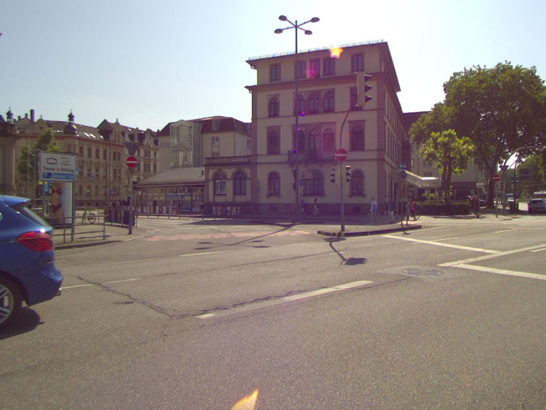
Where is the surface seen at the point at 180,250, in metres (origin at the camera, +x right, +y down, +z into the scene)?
(-2.95, 1.39, 13.11)

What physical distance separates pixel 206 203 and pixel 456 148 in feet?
87.5

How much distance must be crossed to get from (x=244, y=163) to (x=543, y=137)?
38.0 m

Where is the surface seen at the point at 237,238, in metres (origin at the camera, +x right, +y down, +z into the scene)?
(-1.49, 1.35, 17.15)

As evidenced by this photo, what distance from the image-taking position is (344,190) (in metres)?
39.4

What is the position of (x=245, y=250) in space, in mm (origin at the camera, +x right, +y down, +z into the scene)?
(-858, 1349, 12612)

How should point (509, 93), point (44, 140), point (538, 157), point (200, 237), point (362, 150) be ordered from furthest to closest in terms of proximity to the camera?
point (44, 140)
point (538, 157)
point (509, 93)
point (362, 150)
point (200, 237)

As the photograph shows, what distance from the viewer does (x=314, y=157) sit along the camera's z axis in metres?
40.7

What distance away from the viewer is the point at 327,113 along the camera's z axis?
131 feet

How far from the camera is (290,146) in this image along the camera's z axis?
41.4m

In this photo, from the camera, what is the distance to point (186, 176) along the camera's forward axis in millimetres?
56016

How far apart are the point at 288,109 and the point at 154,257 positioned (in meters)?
32.0

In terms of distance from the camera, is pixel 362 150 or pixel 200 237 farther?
pixel 362 150

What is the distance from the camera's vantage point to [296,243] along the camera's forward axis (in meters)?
14.7

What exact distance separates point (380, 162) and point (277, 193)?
36.0 ft

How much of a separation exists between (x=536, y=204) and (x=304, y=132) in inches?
978

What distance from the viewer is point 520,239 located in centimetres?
1405

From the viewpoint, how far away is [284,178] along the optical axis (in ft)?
137

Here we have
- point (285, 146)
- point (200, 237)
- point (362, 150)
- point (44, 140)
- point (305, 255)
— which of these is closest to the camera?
point (305, 255)

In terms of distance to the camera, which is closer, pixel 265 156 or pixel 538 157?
pixel 265 156

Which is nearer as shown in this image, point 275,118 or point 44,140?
point 275,118

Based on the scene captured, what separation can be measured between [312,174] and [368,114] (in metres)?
7.91

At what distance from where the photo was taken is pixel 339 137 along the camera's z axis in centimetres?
3944
